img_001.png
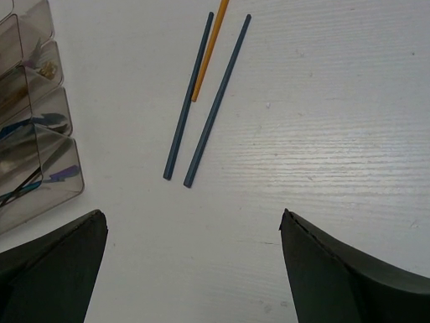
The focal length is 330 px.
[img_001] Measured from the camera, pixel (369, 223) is 26.3 centimetres away.
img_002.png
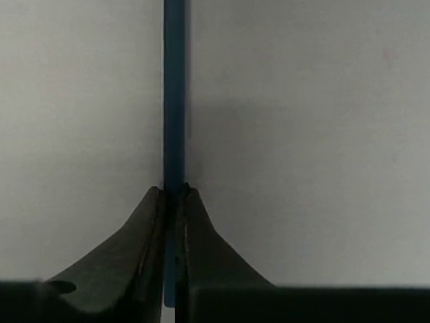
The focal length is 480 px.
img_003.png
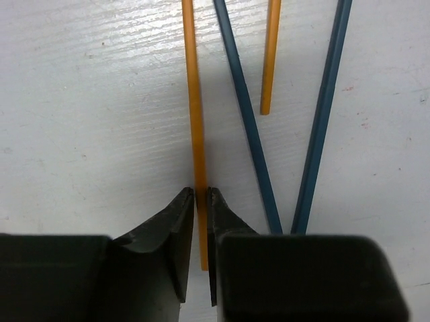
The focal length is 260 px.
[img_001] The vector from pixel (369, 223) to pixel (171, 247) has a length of 18.4 centimetres.
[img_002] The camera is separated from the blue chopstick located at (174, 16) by 12.9 centimetres.
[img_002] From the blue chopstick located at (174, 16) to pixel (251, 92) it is 3.1 centimetres.
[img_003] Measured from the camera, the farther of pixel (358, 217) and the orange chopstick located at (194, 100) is pixel (358, 217).
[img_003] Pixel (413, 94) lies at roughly 13.3 centimetres from the camera.
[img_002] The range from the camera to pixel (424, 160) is 14.6 centimetres.
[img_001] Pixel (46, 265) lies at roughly 9.0 centimetres from the camera.
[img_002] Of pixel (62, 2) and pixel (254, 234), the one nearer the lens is pixel (62, 2).
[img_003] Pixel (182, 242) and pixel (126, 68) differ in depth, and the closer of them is pixel (182, 242).
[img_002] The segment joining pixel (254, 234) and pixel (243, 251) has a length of 0.8 centimetres.
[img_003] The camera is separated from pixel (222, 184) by 14.9 centimetres.
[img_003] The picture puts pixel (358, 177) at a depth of 15.0 centimetres.
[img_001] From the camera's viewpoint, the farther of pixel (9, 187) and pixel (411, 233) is pixel (9, 187).
